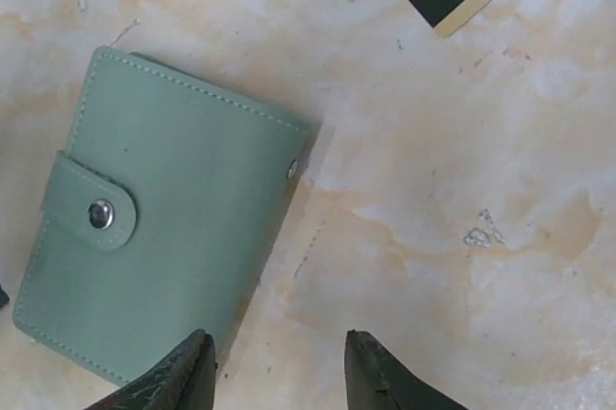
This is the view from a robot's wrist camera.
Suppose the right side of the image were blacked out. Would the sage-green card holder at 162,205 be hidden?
No
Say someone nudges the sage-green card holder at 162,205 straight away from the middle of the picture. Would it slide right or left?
Left
